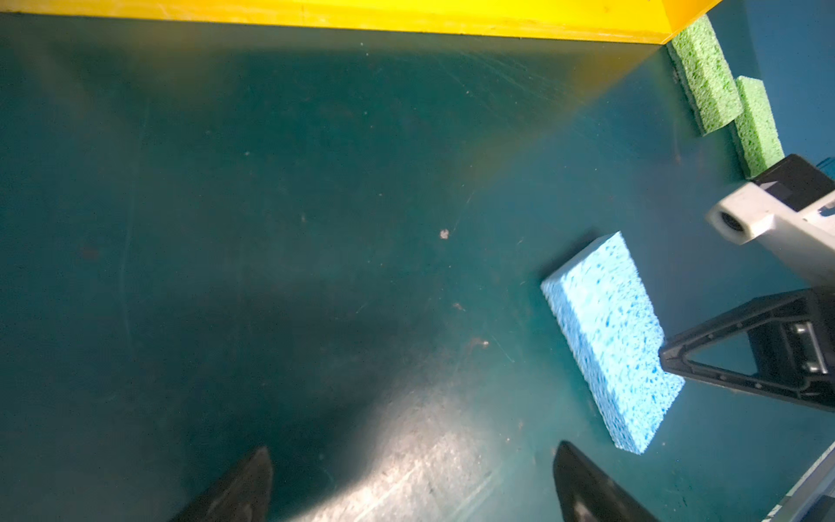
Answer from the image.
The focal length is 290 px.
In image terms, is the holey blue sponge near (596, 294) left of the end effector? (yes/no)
No
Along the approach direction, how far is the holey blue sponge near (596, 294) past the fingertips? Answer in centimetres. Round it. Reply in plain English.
10 cm more.
